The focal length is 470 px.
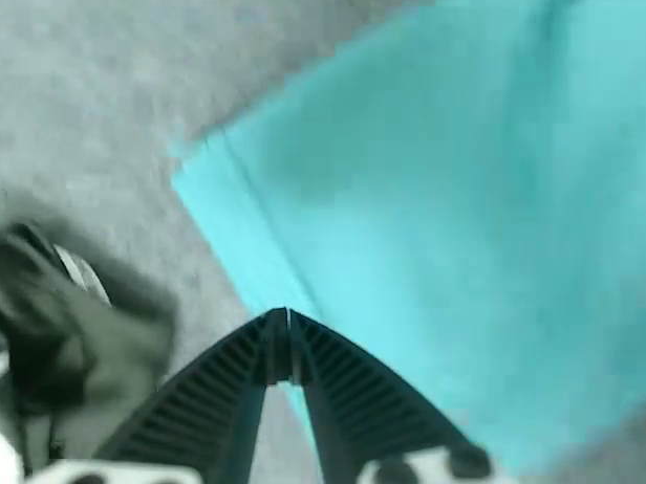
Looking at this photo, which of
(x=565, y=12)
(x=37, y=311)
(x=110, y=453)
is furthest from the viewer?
(x=37, y=311)

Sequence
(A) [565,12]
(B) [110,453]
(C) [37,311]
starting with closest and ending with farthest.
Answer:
1. (B) [110,453]
2. (A) [565,12]
3. (C) [37,311]

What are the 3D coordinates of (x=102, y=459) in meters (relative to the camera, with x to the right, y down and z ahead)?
(-0.036, 0.036, 0.077)

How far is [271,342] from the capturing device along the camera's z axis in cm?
11.7

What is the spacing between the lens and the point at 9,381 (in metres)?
0.17

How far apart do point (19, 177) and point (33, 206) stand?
1.3 centimetres

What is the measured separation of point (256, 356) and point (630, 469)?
149 millimetres

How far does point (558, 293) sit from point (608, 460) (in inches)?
2.52

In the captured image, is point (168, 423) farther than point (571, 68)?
No

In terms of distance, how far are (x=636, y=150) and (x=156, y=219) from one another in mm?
168

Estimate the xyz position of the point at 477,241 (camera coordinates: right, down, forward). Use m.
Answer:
(0.054, 0.000, 0.165)

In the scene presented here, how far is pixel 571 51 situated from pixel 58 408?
220 mm

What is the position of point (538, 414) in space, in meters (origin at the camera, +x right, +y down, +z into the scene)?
(0.077, 0.061, 0.171)

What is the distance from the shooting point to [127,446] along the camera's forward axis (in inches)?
3.20

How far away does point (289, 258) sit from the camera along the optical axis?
17.6cm

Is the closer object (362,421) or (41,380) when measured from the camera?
(362,421)

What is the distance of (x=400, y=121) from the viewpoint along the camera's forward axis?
6.40 inches

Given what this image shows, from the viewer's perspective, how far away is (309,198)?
17.1cm

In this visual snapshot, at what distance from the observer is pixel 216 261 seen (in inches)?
7.12

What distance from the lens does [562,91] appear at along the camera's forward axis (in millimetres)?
154

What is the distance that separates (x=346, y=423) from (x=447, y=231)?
0.09 m

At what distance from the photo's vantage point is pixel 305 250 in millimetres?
175

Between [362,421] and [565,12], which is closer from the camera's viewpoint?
[362,421]
